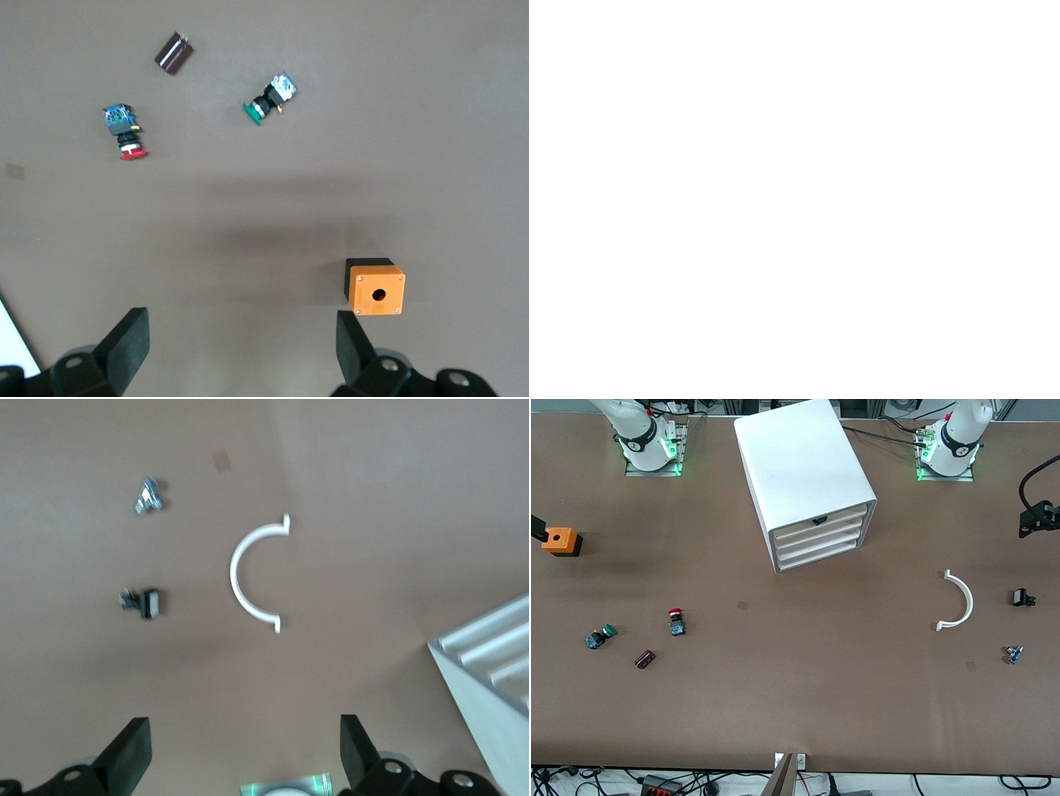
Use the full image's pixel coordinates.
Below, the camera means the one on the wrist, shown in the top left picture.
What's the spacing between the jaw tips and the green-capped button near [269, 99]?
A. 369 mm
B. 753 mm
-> A.
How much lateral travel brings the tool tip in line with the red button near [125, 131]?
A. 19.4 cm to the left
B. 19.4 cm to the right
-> A.
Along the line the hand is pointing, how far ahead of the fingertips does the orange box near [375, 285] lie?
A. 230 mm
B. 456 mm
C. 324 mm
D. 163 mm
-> C.
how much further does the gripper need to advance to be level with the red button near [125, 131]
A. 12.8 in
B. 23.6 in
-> A.
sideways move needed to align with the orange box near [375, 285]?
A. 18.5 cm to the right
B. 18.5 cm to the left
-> A.
